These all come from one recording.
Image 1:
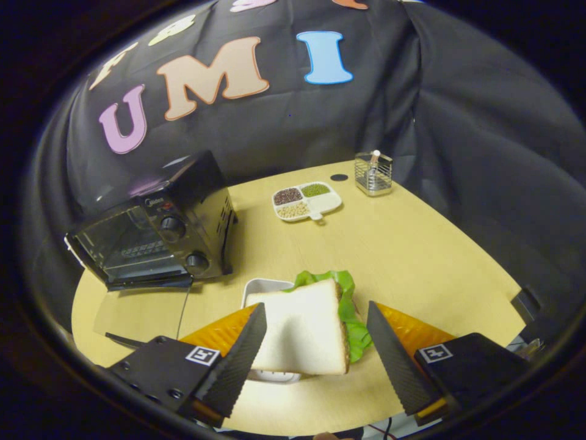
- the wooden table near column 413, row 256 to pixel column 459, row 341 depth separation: 0.232 metres
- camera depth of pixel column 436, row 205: 0.712 metres
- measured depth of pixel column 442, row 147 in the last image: 0.562 metres
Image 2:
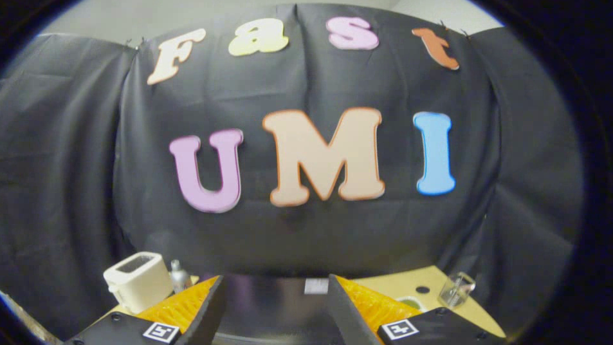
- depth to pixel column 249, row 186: 0.652 metres
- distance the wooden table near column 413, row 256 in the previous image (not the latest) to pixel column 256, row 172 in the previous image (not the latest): 0.605 metres
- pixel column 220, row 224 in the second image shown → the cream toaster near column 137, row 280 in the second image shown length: 0.364 metres
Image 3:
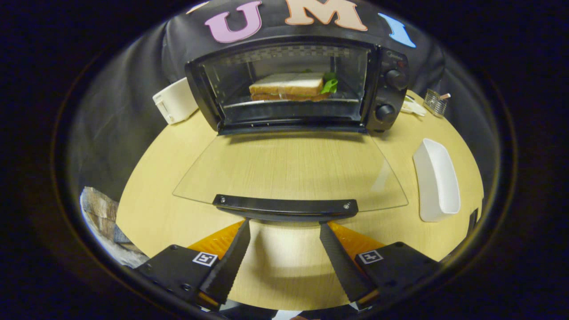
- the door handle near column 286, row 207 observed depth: 0.136 metres
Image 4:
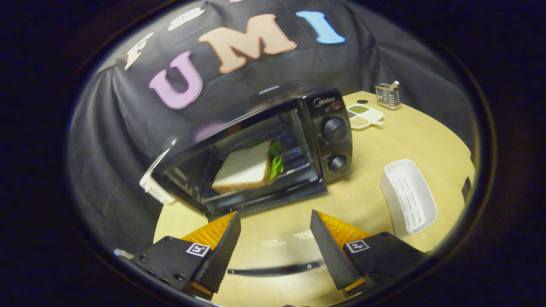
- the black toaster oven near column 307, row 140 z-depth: 0.185 metres
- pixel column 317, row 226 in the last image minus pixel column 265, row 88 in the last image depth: -0.439 metres
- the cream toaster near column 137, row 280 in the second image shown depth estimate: 0.345 metres
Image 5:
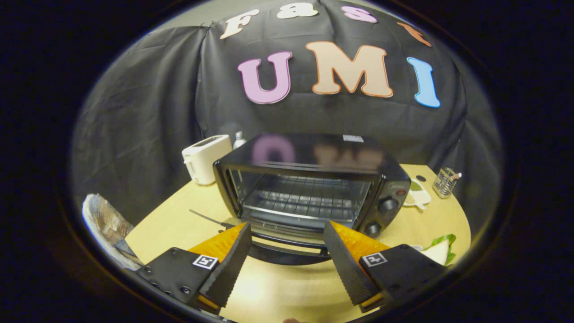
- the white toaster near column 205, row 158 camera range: 0.462 metres
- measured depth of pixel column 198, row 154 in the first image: 0.363 metres
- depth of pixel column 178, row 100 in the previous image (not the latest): 0.498 metres
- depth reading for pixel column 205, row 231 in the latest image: 0.301 metres
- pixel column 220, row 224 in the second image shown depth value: 0.661 metres
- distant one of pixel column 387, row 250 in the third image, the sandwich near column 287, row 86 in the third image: the sandwich near column 287, row 86 in the third image
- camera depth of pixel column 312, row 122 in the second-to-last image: 0.160 metres
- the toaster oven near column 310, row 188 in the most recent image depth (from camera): 0.397 metres
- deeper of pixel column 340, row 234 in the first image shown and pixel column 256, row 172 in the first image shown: pixel column 256, row 172 in the first image shown
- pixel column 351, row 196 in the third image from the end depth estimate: 0.172 metres
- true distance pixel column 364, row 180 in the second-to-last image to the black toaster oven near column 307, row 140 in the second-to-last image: 0.148 metres
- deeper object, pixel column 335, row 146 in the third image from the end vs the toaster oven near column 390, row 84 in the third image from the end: pixel column 335, row 146 in the third image from the end
